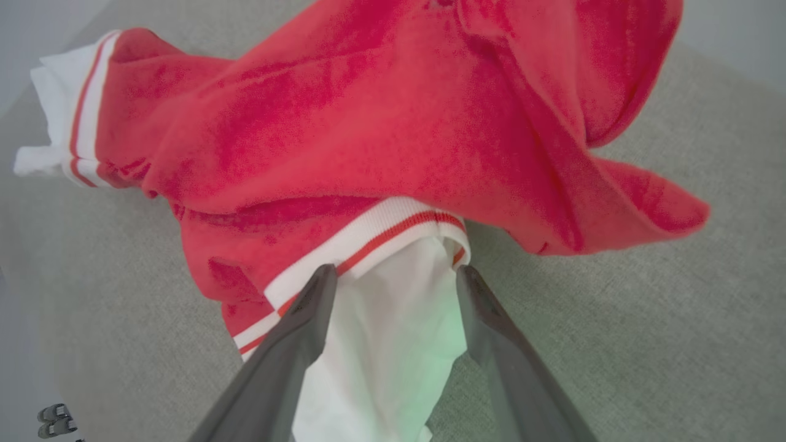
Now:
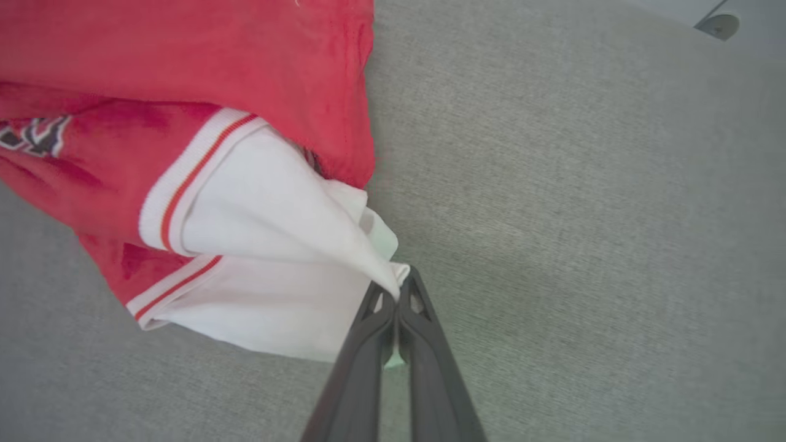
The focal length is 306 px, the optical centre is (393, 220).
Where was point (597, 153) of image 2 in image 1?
out of view
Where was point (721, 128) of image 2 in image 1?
out of view
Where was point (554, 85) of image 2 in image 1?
out of view
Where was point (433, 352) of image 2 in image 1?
on the gripper
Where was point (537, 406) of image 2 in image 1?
out of view
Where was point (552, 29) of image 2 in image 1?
out of view
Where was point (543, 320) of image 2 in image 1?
out of view
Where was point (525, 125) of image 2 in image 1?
out of view
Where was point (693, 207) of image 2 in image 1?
out of view
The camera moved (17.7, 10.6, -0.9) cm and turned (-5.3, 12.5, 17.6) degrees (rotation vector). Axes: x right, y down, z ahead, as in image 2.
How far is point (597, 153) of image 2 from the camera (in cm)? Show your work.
Match in image 1: out of view, so can't triangulate
Depth by eye ≈ 18.1 cm
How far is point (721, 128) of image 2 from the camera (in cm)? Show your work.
Match in image 1: out of view, so can't triangulate
Depth by eye ≈ 19.7 cm
